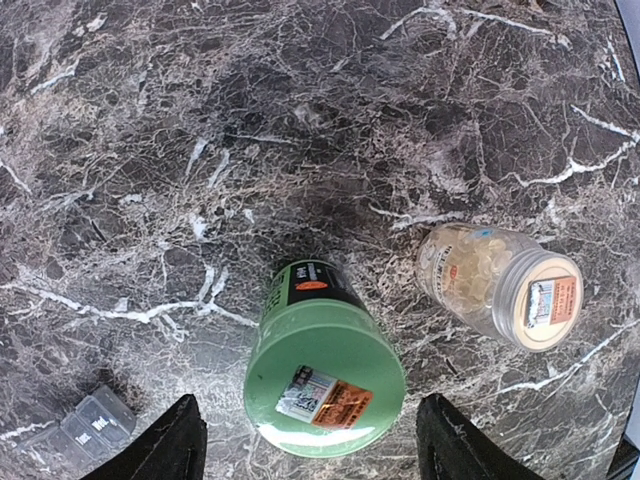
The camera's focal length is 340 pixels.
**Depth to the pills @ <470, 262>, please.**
around 5.4 in

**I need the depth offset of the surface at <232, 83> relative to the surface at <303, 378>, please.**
around 3.5 in

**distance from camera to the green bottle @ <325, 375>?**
around 3.7 in

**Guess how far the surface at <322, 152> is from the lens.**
around 7.5 in

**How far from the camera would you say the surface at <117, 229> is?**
around 7.5 in

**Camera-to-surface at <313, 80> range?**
around 7.3 in

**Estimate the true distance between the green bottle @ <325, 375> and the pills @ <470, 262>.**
around 3.3 in

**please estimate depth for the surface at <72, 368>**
around 7.8 in

